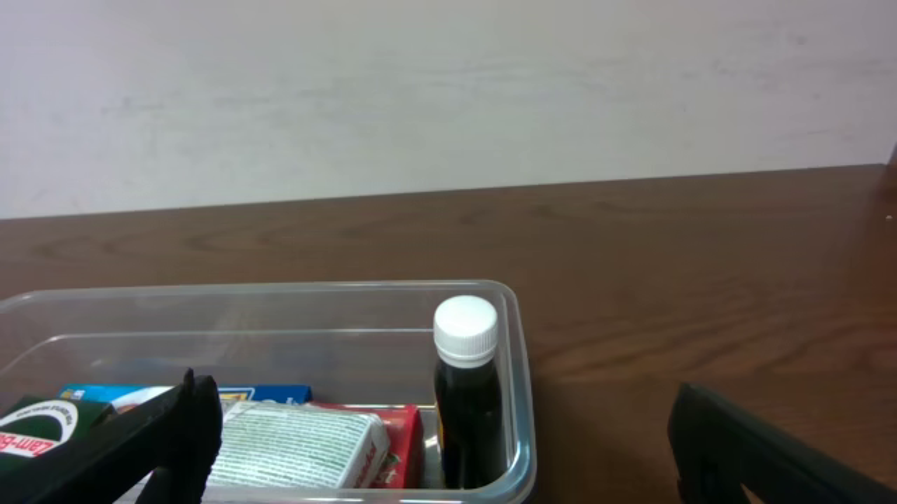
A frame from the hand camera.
fingertips → the container seen at (x=517, y=366) ... 10 cm.
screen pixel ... Not in this picture.
the bottle depth ... 20 cm.
